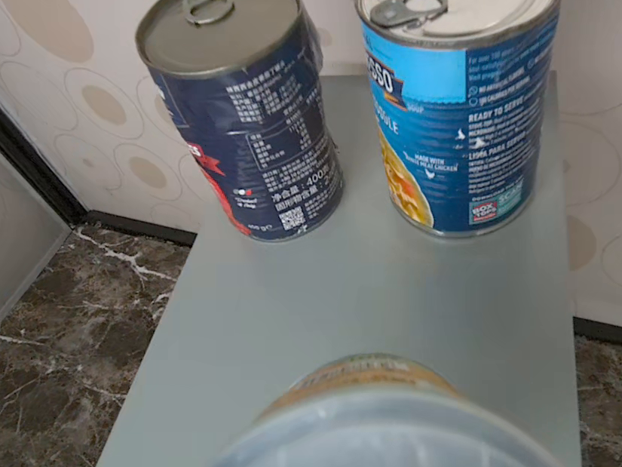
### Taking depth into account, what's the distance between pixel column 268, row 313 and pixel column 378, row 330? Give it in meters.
0.059 m

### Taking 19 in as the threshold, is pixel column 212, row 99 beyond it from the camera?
No

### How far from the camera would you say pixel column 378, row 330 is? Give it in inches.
9.5 in

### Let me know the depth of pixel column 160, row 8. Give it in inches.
9.7 in

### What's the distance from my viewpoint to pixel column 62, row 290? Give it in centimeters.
81.5 cm

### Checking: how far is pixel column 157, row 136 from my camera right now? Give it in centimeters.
69.8 cm

